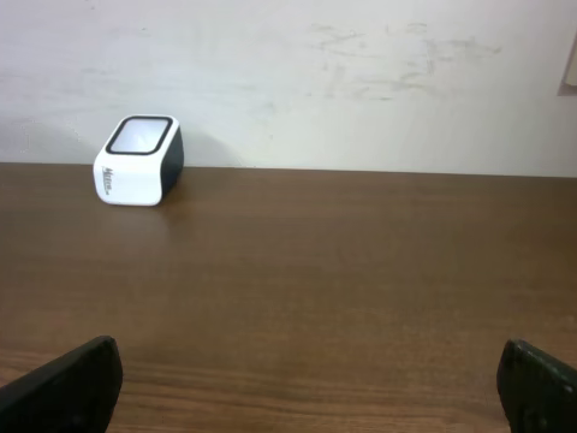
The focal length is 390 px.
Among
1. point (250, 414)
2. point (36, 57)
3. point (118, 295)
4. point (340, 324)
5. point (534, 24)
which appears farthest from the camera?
point (36, 57)

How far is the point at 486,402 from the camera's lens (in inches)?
10.43

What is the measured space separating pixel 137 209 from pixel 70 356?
47.1cm

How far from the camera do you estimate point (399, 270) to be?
398mm

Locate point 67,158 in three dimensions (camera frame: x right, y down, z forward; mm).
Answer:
(-361, -96, 656)

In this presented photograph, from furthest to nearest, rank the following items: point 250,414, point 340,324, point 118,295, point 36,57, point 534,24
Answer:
point 36,57 > point 534,24 > point 118,295 > point 340,324 > point 250,414

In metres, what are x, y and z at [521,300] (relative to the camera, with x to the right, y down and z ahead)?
(0.219, 0.079, 0.354)

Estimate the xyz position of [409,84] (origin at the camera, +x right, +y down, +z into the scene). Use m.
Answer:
(0.172, -0.187, 0.544)

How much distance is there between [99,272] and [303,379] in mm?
247

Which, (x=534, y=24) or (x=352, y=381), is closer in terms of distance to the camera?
(x=352, y=381)

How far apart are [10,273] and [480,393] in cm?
45.0

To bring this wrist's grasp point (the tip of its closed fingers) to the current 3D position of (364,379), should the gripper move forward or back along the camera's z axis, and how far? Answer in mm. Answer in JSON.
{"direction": "forward", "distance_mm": 191}

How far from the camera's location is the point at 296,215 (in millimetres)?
503

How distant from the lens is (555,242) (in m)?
0.437

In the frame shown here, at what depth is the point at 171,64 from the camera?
1.845ft

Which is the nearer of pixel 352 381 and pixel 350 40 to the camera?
pixel 352 381

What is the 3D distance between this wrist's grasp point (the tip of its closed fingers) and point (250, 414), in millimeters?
200

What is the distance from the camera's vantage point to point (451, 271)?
394 millimetres

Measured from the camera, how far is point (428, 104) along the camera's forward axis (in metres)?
0.555

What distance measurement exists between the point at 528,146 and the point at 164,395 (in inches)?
23.11

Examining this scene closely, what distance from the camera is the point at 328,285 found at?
14.98 inches

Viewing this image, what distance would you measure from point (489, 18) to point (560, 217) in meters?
0.275

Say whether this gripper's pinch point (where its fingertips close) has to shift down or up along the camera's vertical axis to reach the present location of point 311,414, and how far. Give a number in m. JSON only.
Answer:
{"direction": "down", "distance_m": 0.100}

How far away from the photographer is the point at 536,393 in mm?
77

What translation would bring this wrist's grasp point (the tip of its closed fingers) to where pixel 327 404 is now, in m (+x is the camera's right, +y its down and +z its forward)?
(0.023, 0.096, 0.174)

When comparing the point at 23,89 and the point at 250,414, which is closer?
the point at 250,414

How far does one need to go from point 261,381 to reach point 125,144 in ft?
1.261
